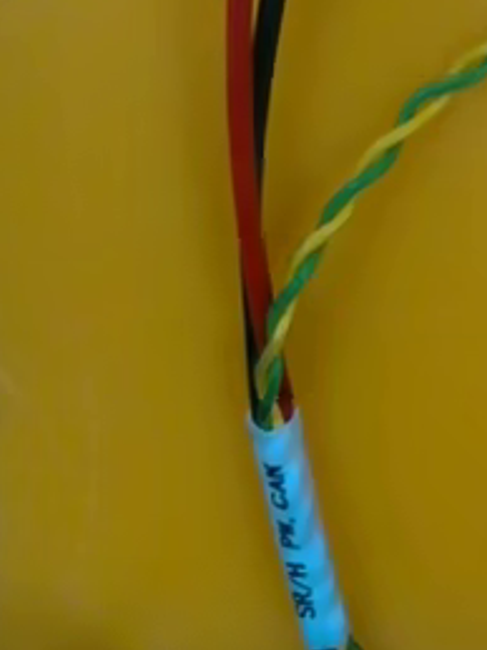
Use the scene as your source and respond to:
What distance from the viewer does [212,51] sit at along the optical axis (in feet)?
0.259

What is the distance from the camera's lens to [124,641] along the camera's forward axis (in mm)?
104

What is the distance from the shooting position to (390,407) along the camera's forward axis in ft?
0.299

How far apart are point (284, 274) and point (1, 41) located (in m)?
0.030

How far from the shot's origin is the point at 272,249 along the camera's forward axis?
0.281 ft

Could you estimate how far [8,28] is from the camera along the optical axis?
80 millimetres

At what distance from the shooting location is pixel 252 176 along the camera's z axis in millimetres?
80

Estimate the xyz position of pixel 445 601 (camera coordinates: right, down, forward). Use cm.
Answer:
(2.0, 2.7, 10.0)

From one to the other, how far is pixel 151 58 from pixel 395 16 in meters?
0.020

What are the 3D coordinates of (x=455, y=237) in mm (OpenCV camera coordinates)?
(18, -8, 84)

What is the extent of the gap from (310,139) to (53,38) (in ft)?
0.072

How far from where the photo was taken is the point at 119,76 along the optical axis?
0.080 meters

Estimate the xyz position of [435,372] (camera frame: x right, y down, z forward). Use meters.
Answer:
(0.017, 0.004, 0.089)

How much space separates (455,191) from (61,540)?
50mm

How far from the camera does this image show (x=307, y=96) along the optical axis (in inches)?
3.14

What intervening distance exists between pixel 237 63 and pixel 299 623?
0.053 m

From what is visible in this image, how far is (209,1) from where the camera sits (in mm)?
77
